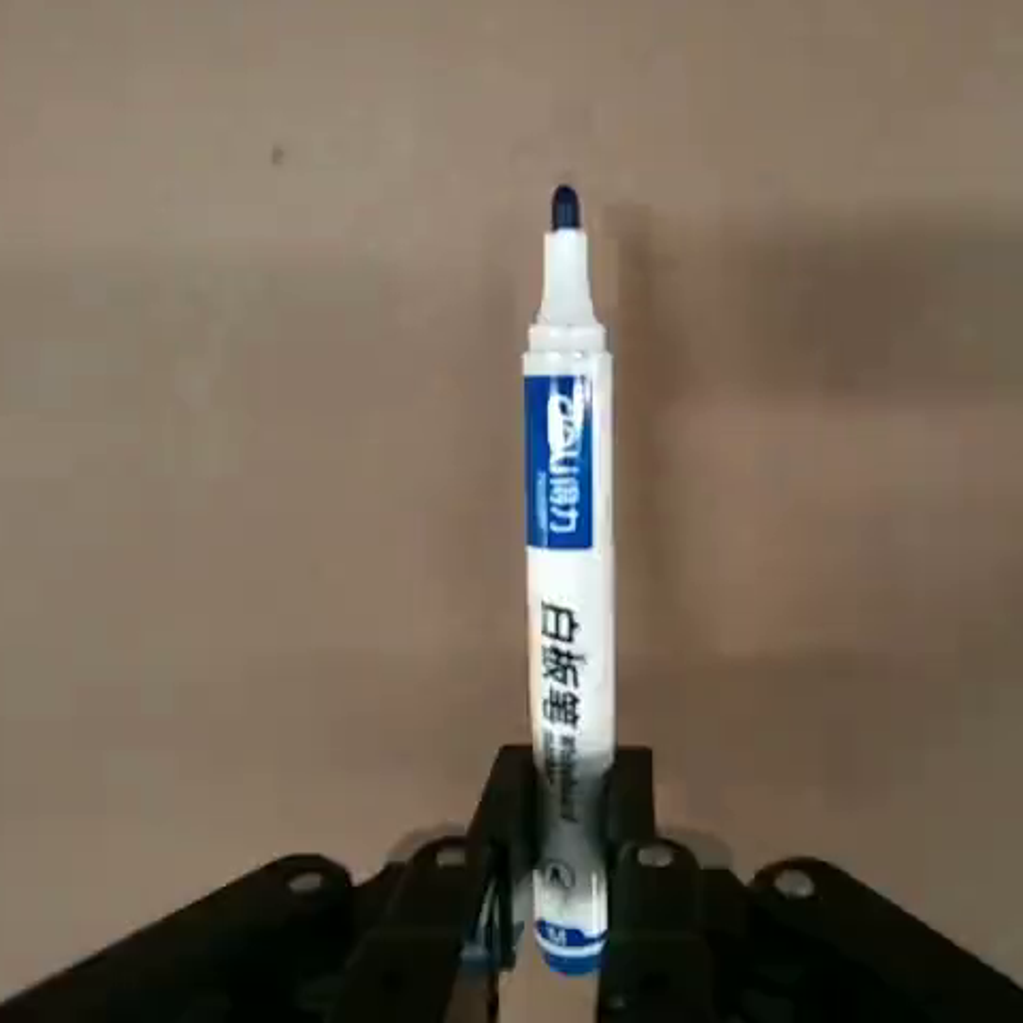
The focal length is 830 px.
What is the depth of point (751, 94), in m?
0.143
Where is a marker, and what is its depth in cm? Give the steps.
Pixel: (570, 578)
Opposite edges: (565, 188), (574, 972)
Apparent size = sqrt((574 - 565)^2 + (972 - 188)^2) = 784 px
True size: about 13.3 cm
Distance = focal length * true size / apparent size = 830 * 13.3 / 784 = 14.1 cm
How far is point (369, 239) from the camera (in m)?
0.158
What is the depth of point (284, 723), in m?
0.194
